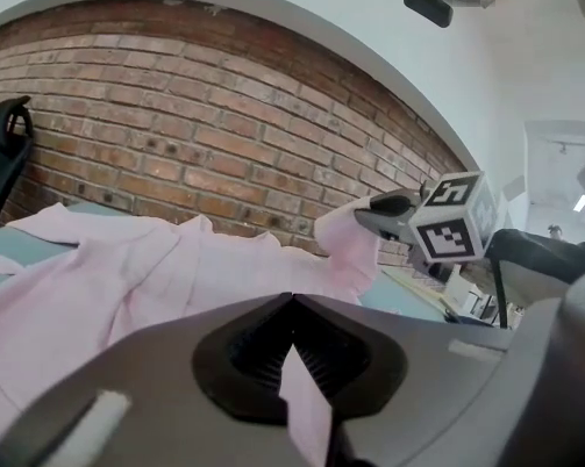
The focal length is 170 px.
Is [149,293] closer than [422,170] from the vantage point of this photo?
Yes

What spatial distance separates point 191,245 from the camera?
1.199ft

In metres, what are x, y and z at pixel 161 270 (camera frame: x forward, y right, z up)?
(0.244, -0.210, -0.065)

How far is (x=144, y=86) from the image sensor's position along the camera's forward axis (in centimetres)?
28.8

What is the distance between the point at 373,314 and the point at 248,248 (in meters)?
0.42

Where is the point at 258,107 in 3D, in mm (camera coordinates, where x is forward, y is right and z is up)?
(412, -96, 354)

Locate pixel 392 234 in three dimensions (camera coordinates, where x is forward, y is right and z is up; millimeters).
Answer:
(237, 146, -4)

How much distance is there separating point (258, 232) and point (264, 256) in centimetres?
10.4

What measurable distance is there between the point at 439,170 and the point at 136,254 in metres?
1.22

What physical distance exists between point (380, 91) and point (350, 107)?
18.4 cm

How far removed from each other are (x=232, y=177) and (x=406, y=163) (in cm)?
70.5

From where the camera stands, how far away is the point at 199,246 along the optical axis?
1.235ft

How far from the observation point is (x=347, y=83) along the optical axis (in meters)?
0.46

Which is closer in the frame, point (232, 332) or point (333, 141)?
point (232, 332)

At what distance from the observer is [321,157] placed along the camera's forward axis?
0.52m

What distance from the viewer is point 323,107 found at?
465 mm

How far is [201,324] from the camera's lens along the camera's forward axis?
6.6 centimetres

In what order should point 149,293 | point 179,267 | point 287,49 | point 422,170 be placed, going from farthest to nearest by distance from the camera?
point 422,170 > point 287,49 > point 179,267 > point 149,293

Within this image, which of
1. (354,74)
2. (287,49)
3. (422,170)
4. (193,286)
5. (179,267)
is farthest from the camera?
(422,170)

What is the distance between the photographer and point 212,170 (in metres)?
0.43

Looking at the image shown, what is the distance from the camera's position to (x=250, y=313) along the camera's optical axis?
8.0 centimetres

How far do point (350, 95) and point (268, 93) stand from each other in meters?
0.29

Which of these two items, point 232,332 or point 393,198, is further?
point 393,198
